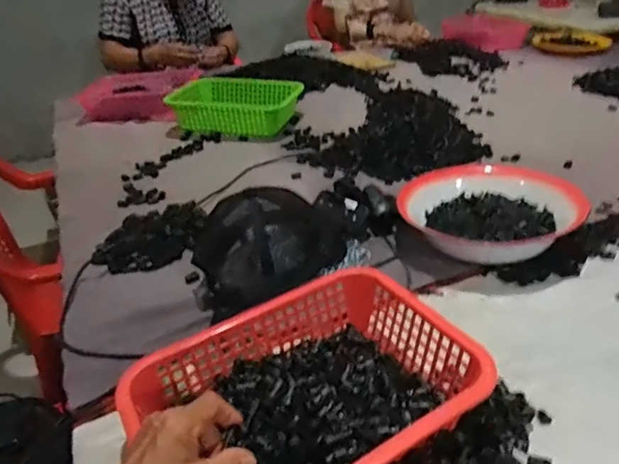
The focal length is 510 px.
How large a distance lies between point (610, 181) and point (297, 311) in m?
0.649

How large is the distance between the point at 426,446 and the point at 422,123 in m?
0.727

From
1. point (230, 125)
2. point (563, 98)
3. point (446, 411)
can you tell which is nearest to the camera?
point (446, 411)

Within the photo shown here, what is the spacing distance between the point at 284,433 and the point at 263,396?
4.2cm

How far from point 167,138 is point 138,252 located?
0.492 metres

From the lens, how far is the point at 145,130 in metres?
1.169

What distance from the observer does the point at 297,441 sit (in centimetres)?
45.5

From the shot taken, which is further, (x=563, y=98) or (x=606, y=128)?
(x=563, y=98)

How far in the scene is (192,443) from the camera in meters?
0.360

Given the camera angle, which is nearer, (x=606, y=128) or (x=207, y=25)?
(x=606, y=128)

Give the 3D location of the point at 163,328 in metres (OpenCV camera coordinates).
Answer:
(-0.180, 0.120, 0.630)

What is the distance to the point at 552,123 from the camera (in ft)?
3.797

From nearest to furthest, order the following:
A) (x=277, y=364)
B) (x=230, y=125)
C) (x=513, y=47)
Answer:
(x=277, y=364)
(x=230, y=125)
(x=513, y=47)

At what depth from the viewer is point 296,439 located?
1.499 feet

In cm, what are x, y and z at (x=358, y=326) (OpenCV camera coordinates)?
(5.7, 11.0, 59.4)

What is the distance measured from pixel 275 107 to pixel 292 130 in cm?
6.4

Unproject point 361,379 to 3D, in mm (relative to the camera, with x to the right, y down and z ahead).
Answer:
(52, 147, 509)

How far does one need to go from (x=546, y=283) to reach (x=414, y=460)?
352 mm

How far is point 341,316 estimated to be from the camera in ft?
1.958

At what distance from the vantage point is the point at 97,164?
1062 millimetres

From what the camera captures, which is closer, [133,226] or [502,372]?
[502,372]

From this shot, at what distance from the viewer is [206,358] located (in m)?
0.514

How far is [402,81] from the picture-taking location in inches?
58.27
